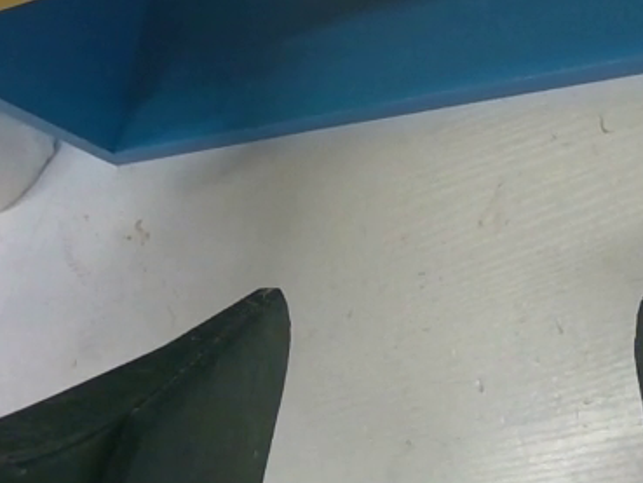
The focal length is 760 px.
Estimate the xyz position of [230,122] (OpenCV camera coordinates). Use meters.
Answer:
(-0.045, -0.062, 0.407)

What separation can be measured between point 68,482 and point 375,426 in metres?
0.252

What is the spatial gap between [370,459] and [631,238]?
0.139 meters

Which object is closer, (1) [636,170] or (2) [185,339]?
(2) [185,339]

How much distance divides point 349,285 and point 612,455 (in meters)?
0.138

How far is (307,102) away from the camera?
0.383 m

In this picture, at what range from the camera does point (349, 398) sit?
328 mm

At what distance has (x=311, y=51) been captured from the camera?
15.44 inches

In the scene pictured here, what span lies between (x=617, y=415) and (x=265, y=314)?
17.6cm

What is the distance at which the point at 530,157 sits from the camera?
31.3 centimetres

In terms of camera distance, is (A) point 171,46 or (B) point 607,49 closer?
(B) point 607,49

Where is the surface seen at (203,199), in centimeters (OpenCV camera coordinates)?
(-5.9, -2.2, 41.5)

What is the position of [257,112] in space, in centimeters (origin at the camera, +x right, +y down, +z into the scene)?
(-3.1, -6.6, 40.0)

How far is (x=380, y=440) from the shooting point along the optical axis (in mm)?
314

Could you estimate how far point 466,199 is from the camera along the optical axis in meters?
0.325

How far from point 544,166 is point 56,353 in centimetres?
28.1

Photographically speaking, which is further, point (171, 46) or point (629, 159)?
point (171, 46)

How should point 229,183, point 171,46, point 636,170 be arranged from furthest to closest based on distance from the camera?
1. point 171,46
2. point 229,183
3. point 636,170

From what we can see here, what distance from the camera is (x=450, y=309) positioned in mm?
314

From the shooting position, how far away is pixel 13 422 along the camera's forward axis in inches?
3.71

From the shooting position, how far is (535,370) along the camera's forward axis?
0.933 ft

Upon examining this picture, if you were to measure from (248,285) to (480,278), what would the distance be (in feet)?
0.399

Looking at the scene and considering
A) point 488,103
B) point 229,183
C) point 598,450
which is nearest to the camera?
point 598,450
